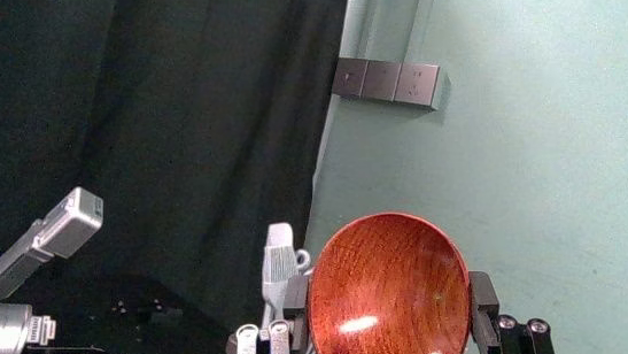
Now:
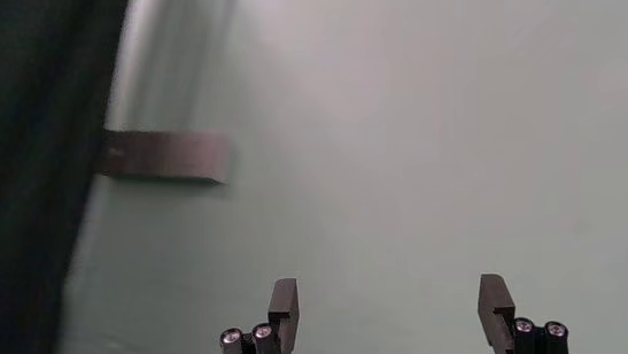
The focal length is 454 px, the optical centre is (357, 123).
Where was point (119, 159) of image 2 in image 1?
[351, 83]
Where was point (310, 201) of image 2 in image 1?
[514, 135]
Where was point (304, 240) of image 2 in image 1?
[506, 168]
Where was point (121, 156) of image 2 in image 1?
[352, 81]
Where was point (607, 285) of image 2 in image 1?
out of view
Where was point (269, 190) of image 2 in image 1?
[476, 121]
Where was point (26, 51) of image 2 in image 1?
out of view
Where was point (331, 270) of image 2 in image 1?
[528, 196]
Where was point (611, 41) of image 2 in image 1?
out of view
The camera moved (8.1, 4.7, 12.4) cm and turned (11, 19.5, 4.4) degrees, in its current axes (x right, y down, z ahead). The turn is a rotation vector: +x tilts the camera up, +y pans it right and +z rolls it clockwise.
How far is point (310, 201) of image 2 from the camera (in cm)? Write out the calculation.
Same point in image 1: (514, 135)
Lens distortion: small
With the camera's turn undone = (514, 135) rotated by (-11, -19.5, -4.4) degrees = (359, 215)
Shift in x = 359 - 310 = 49 px
Pixels from centre = 359 - 357 = 2 px
Depth = (focal length · move right - pixels from centre · move ahead) / shift = (454 · 8.1 - 2 · 12.4) / 49 = (3677.4 - 24.8) / 49 = 3652.6 / 49 = 74.5 cm
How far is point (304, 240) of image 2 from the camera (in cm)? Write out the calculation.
Same point in image 1: (506, 168)
Lens distortion: small
With the camera's turn undone = (506, 168) rotated by (-11, -19.5, -4.4) degrees = (355, 249)
Shift in x = 355 - 304 = 51 px
Pixels from centre = 355 - 357 = -2 px
Depth = (focal length · move right - pixels from centre · move ahead) / shift = (454 · 8.1 - (-2) · 12.4) / 51 = (3677.4 - (-24.8)) / 51 = 3702.2 / 51 = 72.6 cm
